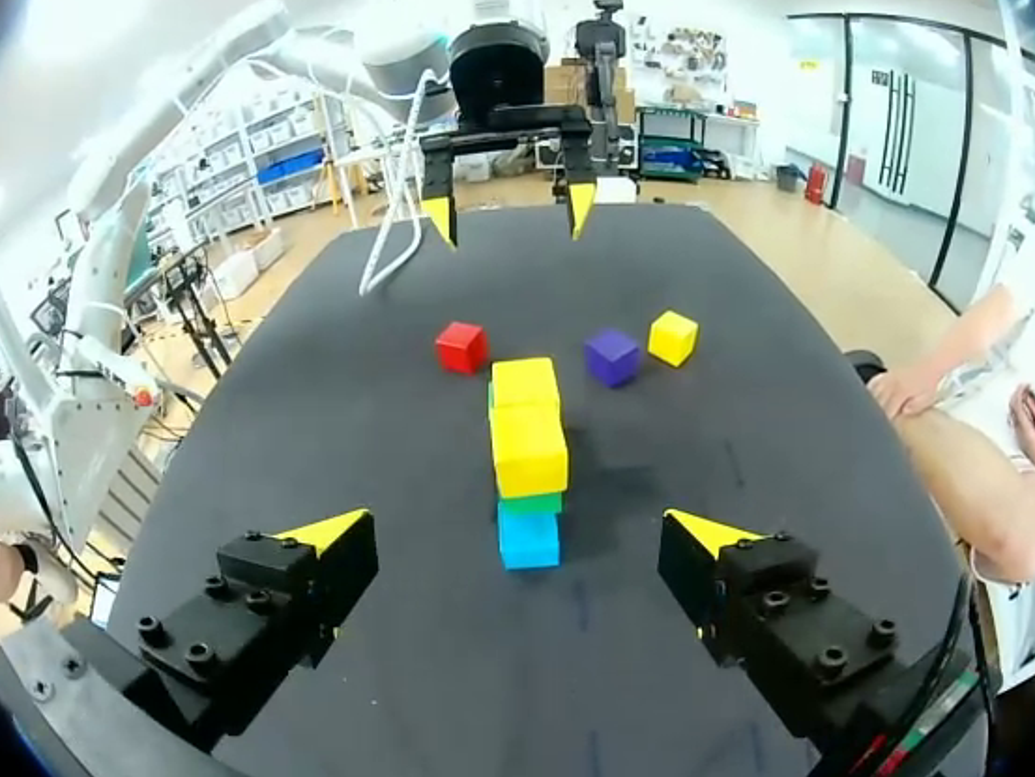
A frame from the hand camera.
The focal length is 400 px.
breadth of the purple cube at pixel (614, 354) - 4.3cm
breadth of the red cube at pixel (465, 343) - 4.2cm
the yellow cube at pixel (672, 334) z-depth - 30.9cm
